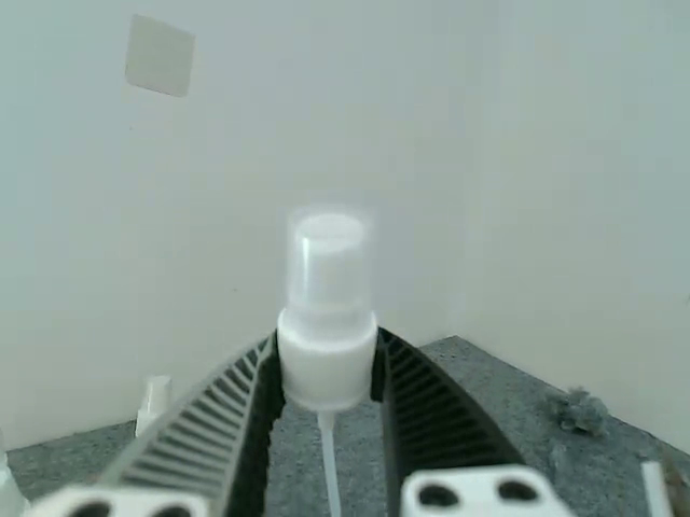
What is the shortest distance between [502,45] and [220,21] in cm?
50.9

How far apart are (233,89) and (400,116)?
0.895 ft

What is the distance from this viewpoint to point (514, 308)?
2.905 feet

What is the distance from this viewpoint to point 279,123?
61.3 cm

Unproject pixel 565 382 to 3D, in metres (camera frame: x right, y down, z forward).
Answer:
(0.373, 0.203, 0.827)

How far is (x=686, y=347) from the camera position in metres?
0.676

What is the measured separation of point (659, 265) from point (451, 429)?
2.429ft

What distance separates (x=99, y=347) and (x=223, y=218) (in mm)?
207

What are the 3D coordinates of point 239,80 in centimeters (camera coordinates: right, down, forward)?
(-12.2, -21.2, 56.6)

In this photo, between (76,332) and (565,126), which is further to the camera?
(565,126)

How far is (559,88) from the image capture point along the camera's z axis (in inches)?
30.12

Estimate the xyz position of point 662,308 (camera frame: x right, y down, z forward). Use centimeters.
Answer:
(45.3, 6.5, 69.8)

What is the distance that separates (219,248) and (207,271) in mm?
34

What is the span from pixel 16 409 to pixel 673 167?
2.813 ft

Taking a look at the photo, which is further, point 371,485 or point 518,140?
point 518,140

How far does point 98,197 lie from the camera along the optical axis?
1.685ft

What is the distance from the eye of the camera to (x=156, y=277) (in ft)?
1.901

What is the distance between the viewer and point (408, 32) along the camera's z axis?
69.4 centimetres

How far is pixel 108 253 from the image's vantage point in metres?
0.538

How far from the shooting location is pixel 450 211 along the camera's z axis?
0.878m

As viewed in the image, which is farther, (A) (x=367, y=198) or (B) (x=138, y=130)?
(A) (x=367, y=198)
